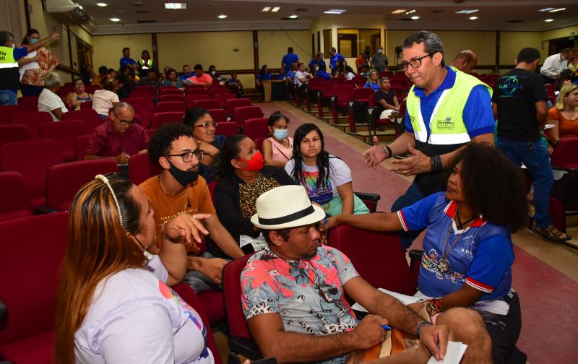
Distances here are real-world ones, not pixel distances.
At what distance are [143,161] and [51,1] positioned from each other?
10.3 meters

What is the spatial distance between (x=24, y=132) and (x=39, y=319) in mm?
3235

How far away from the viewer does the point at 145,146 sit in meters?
4.43

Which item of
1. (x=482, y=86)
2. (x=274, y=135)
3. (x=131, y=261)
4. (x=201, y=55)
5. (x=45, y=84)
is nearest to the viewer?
(x=131, y=261)

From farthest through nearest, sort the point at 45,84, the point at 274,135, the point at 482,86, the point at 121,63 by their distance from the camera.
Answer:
the point at 121,63
the point at 45,84
the point at 274,135
the point at 482,86

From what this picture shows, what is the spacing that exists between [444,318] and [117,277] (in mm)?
1126

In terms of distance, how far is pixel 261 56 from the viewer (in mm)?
18734

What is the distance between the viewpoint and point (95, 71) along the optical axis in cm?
1850

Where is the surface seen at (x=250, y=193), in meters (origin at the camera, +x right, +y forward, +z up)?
(-0.25, 2.94, -0.08)

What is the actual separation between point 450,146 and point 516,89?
1704mm

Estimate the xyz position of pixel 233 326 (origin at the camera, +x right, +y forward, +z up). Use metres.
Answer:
(-0.21, 1.71, -0.54)

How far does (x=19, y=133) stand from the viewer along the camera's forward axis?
14.7 ft

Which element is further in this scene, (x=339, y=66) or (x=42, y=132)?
(x=339, y=66)

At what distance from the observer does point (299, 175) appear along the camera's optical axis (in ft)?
10.6

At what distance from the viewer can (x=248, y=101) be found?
7.59 m

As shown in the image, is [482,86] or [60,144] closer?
[482,86]

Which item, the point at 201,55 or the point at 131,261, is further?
the point at 201,55

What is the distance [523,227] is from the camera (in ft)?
6.28

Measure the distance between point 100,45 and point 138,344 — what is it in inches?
750

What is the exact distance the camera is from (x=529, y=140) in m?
3.73

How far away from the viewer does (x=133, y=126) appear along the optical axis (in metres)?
4.37

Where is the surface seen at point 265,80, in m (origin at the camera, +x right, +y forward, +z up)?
(-0.73, 14.23, 3.15)

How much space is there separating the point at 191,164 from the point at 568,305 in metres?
2.48
